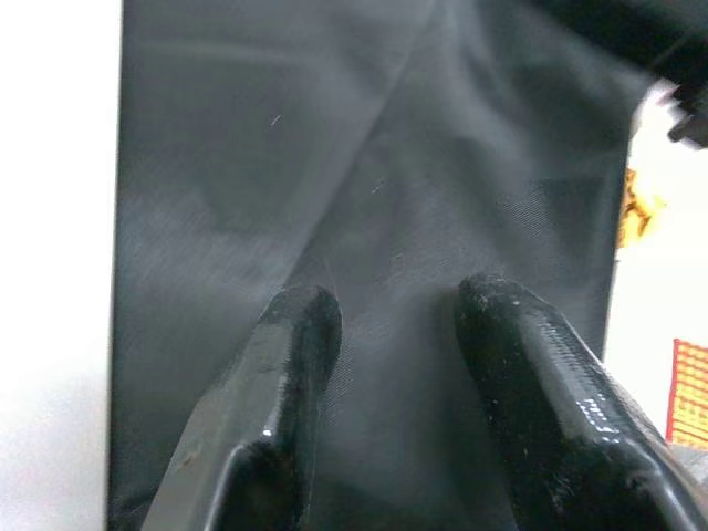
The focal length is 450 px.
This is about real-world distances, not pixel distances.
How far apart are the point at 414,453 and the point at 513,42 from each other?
0.130 meters

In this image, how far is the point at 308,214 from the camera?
0.115m

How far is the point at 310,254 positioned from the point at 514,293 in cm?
5.1

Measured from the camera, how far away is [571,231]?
126 mm

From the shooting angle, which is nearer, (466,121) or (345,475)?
(345,475)

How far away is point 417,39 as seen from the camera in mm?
140

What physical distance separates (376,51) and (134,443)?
12.2 cm

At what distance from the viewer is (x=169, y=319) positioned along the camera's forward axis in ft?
0.312

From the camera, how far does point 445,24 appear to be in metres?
0.143

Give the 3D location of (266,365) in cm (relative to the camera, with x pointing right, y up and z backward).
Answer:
(-1.4, -1.5, -6.6)

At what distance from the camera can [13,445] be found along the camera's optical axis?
8.0 centimetres

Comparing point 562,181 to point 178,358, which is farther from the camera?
point 562,181

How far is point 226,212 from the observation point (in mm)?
109

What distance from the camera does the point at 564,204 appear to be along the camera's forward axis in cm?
12.9

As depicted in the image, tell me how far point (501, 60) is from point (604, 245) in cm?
6.9

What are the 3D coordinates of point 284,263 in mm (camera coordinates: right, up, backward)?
(-18, 0, -109)

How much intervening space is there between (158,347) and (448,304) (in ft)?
0.218

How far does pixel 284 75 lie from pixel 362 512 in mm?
113

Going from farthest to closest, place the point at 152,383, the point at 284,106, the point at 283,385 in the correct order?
the point at 284,106, the point at 152,383, the point at 283,385

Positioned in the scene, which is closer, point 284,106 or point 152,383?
point 152,383

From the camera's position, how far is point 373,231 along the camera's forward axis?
117mm

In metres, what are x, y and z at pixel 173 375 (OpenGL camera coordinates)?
(-0.038, -0.023, -0.091)

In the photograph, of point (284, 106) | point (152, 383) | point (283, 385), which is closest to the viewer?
point (283, 385)
